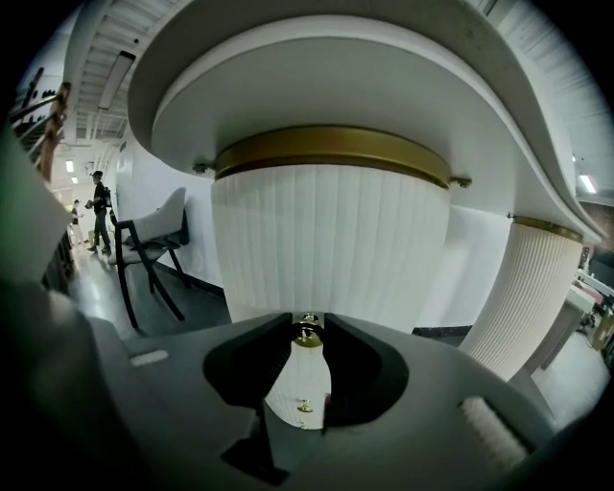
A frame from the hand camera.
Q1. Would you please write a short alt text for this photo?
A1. A fisheye view from a gripper facing furniture in a bright indoor space.

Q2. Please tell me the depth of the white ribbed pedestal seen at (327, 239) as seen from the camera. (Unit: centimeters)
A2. 9.2 cm

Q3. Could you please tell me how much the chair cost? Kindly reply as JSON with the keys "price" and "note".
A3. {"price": null, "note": "The price of the chair can't be told from the photo."}

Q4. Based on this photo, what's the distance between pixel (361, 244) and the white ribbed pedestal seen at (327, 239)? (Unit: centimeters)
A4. 2.2 cm

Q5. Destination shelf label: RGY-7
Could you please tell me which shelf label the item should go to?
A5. Shelf RGY-7

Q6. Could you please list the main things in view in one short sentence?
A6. There are white ribbed pedestals with gold bands under a pale rounded top, a chair, people in the background, and part of a dark gripper.

